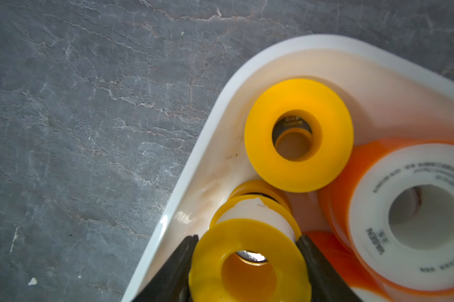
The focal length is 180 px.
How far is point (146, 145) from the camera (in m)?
0.159
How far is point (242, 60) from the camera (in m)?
0.146
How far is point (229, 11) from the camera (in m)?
0.146
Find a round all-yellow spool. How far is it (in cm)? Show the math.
Pixel: (297, 111)
Edge pixels: (259, 175), (338, 96)
Size in the image = sqrt((338 - 259)^2 + (175 - 96)^2) = 112 px
Actual size ≈ 5.7 cm
Distance from the camera = focal length * actual size / size in the image = 180 * 5.7 / 112 = 9.2 cm
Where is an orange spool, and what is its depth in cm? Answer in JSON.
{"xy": [429, 247], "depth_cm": 8.5}
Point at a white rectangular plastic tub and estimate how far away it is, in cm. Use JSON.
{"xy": [401, 101], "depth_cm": 8.3}
